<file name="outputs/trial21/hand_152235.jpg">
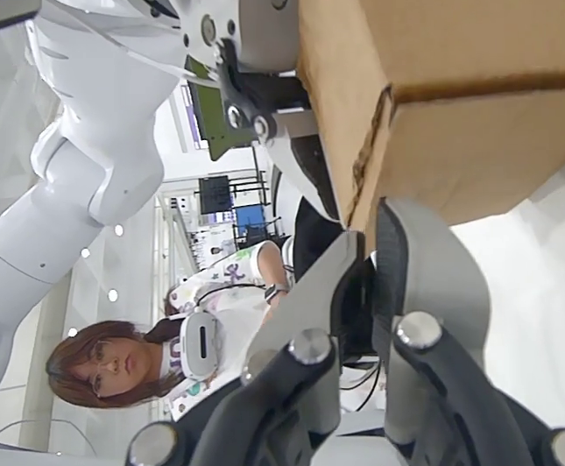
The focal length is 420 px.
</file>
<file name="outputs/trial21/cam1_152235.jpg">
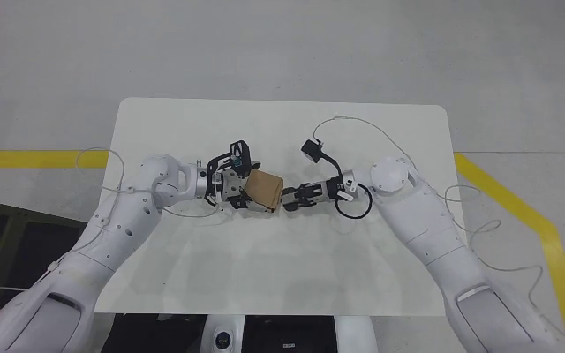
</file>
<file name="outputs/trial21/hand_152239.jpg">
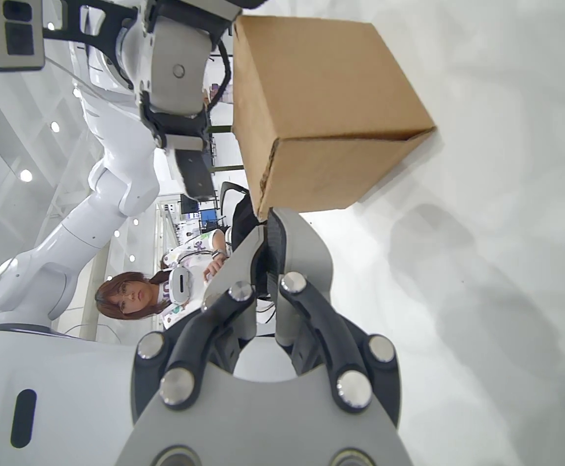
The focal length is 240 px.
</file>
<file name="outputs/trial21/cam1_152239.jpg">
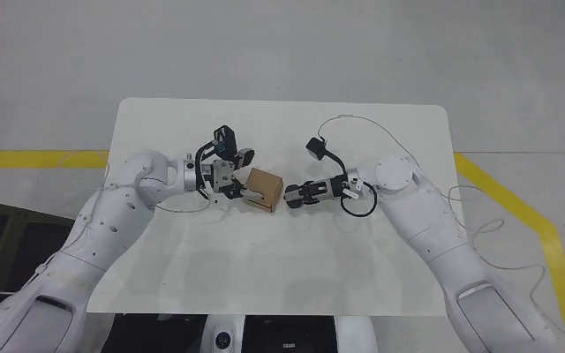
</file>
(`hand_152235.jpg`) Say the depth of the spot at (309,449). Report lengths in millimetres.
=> 86
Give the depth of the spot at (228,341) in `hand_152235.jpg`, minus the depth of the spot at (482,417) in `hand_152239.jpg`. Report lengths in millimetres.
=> 940
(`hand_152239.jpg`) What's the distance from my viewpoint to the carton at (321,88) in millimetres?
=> 104
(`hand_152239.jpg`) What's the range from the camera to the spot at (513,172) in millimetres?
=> 83
